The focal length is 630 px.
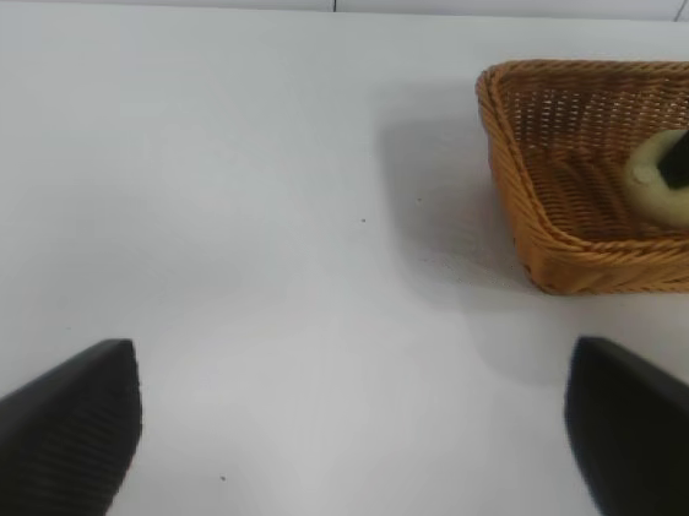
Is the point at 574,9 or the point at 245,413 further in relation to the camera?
the point at 574,9

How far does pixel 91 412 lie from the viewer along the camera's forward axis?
10.5 centimetres

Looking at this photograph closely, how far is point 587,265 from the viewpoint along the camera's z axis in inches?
14.91

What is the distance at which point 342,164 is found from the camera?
0.527 meters

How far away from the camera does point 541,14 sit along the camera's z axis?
0.682m

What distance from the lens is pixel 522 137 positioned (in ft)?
1.698

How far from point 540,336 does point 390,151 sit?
0.668 feet

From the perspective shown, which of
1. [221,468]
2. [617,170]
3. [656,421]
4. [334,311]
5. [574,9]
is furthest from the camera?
[574,9]

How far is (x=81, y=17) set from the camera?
2.062ft

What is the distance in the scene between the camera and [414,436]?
0.389 m

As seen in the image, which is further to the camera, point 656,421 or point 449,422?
point 449,422

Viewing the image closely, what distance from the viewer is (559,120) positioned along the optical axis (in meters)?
0.514

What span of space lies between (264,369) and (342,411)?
0.189 ft

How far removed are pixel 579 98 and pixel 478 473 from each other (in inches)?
11.95

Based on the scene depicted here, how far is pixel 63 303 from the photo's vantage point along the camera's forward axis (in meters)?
0.433

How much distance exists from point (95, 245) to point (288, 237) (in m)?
0.138

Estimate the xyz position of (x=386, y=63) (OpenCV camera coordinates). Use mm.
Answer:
(41, -190, 615)

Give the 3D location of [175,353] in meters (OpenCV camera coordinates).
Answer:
(-0.109, 0.062, 0.415)

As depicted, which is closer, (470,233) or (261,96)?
(470,233)

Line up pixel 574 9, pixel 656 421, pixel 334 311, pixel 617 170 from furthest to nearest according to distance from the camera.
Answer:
pixel 574 9, pixel 617 170, pixel 334 311, pixel 656 421

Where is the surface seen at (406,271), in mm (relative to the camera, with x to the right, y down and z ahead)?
(46, 10, 464)

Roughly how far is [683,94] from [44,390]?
0.537 meters

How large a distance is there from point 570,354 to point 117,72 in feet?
1.496
